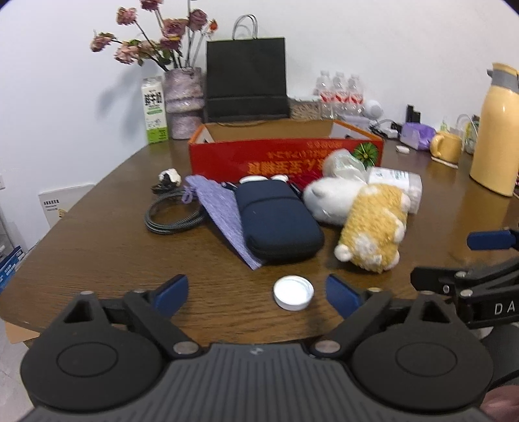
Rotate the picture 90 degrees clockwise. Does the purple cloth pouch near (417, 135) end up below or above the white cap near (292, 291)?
below
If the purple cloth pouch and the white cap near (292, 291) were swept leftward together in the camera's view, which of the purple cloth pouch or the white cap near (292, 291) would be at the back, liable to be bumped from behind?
the purple cloth pouch
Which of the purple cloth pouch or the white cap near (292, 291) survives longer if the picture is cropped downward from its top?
the white cap
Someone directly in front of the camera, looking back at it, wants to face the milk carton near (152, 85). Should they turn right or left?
right
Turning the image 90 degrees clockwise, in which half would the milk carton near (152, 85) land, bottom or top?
top
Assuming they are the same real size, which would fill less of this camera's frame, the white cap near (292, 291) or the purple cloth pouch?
the purple cloth pouch
